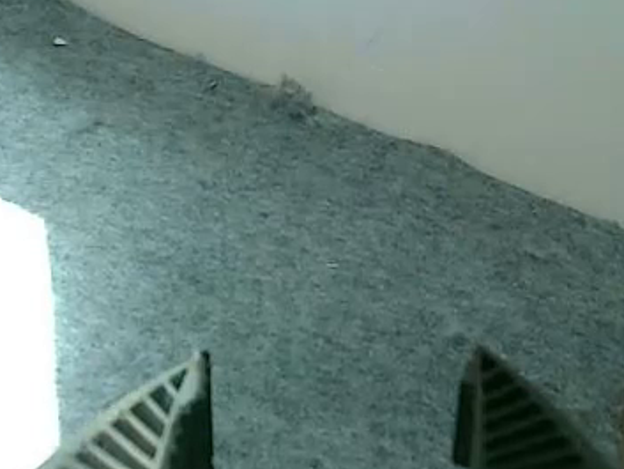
nearest pick (the surface at (600, 186), the surface at (96, 445))	The surface at (96, 445).
point-to-point distance the surface at (11, 305)–the surface at (460, 71)	29.2 cm.
depth diff the surface at (557, 213) - the surface at (11, 305)	15.1 cm.
